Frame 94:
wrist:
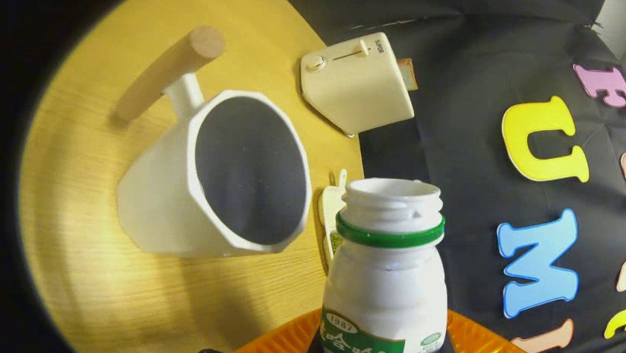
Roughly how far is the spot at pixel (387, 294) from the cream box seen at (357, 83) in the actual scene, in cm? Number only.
34.2

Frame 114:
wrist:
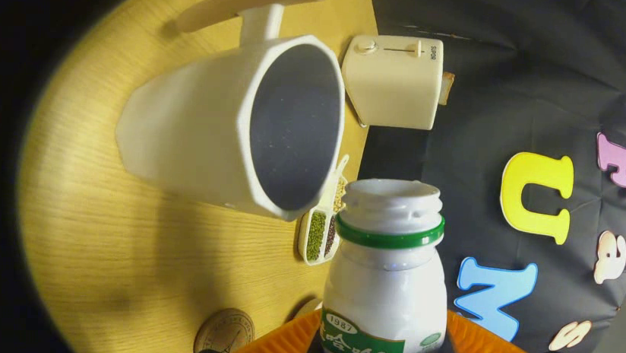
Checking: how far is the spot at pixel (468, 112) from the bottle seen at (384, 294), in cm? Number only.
83.3

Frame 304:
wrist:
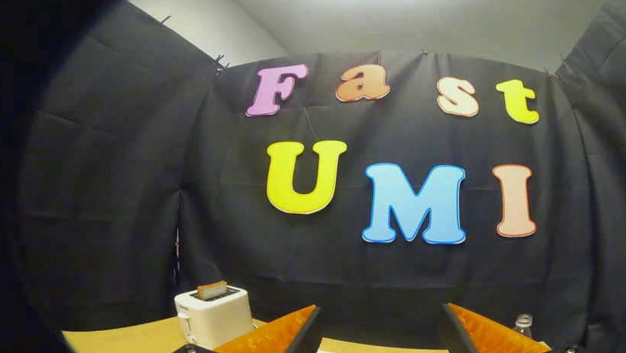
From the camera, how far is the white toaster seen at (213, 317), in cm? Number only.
47.3

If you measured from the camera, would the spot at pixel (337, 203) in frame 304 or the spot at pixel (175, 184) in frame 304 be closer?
spot at pixel (337, 203) in frame 304

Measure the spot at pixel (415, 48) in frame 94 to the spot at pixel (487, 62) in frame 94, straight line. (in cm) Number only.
27.4

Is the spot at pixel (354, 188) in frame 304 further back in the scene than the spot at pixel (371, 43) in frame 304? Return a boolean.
False

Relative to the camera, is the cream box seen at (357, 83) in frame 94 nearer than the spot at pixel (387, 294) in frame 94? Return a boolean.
False

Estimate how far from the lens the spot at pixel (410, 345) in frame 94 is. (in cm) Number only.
6.8

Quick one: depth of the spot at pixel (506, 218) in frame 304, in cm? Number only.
61.7

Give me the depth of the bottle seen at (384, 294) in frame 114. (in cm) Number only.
7.4

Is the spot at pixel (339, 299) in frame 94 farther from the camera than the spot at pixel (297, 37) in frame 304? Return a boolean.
False

